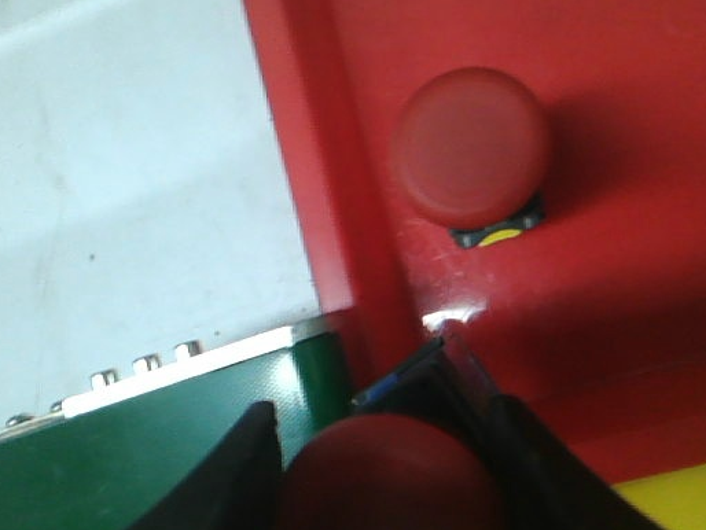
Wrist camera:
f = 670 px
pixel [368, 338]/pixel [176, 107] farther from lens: pixel [176, 107]
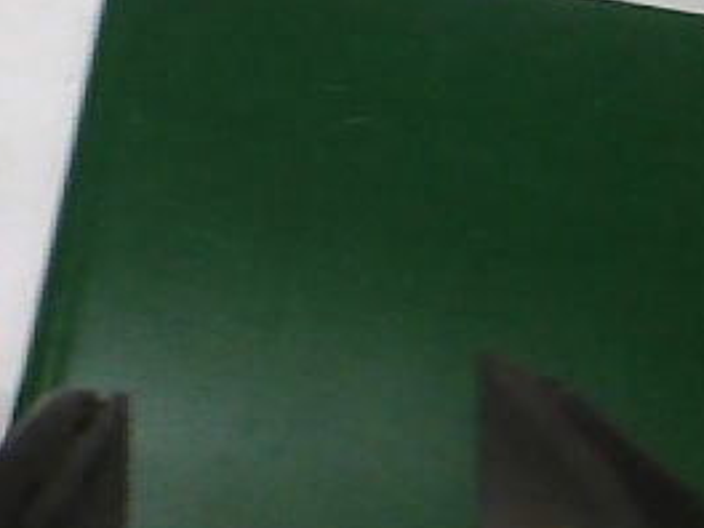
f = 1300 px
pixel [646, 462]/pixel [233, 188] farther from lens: pixel [233, 188]
